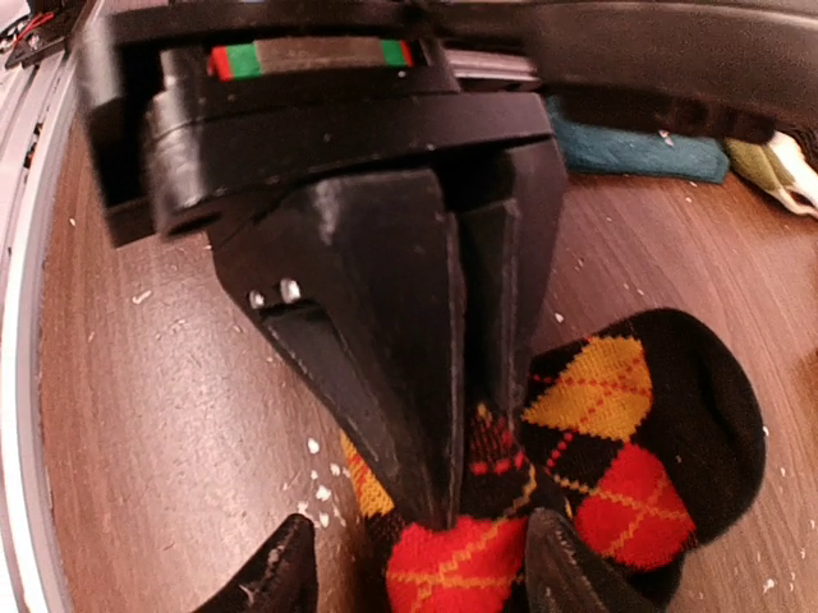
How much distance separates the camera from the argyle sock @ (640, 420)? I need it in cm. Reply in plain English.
It's roughly 12cm from the lens.

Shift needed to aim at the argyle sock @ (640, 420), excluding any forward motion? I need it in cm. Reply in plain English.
The offset is 7cm to the right and 1cm up.

